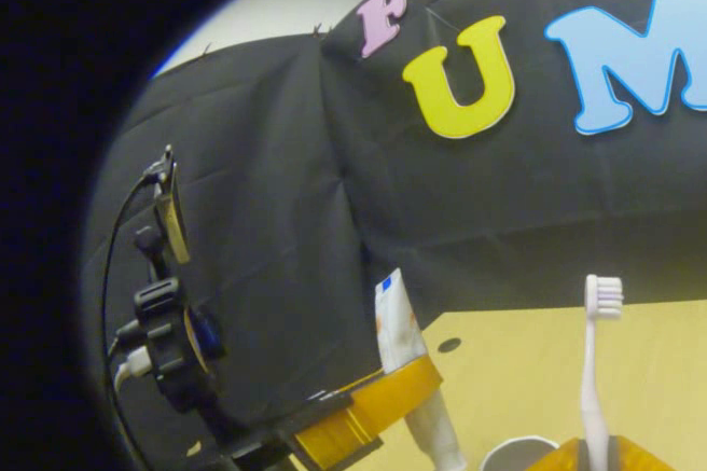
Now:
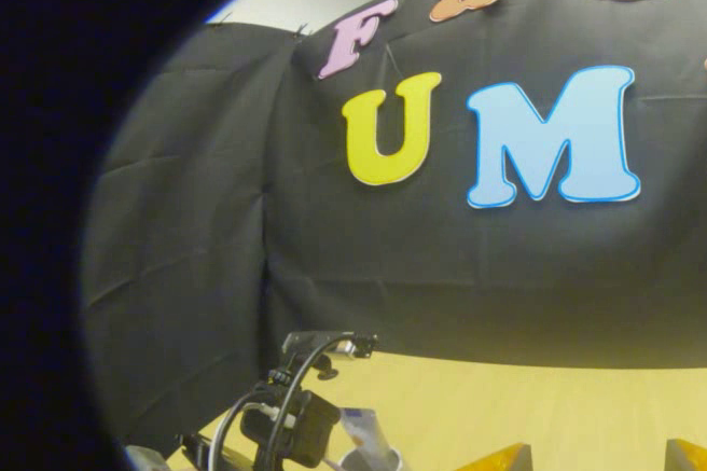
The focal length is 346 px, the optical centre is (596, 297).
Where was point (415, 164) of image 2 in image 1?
[504, 106]
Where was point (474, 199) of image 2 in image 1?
[584, 126]
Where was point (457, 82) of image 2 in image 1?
[525, 19]
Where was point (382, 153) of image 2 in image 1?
[462, 104]
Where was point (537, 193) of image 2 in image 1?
[657, 107]
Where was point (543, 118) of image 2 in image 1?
[641, 32]
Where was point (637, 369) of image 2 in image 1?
out of view
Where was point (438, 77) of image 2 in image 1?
[500, 19]
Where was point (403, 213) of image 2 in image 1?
[503, 158]
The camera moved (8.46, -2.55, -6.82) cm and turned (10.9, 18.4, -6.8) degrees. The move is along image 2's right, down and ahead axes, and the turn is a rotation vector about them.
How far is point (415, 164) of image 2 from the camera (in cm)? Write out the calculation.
Match in image 1: (504, 106)
Lens distortion: too large to triangulate
Depth by eye ≈ 68.5 cm
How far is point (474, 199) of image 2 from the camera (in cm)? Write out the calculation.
Match in image 1: (584, 126)
Lens distortion: too large to triangulate
Depth by eye ≈ 68.8 cm
